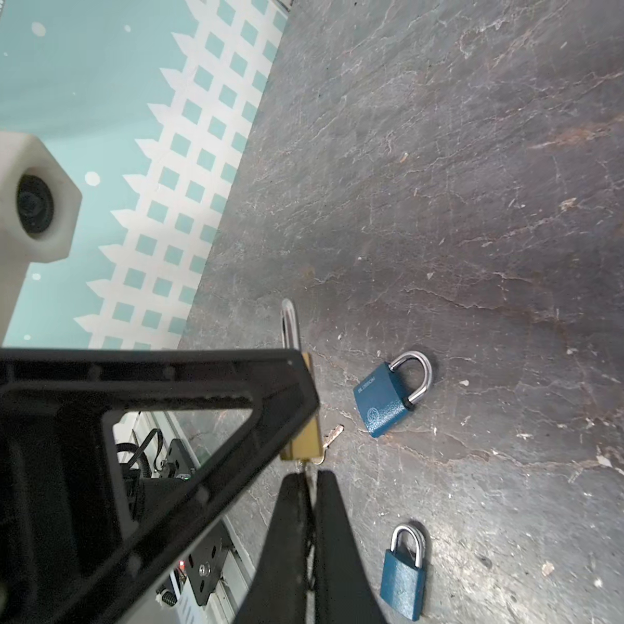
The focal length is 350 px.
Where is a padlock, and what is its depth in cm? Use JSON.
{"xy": [384, 401], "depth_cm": 24.1}
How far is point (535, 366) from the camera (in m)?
0.19
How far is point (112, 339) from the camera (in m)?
0.63
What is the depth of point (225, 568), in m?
0.35
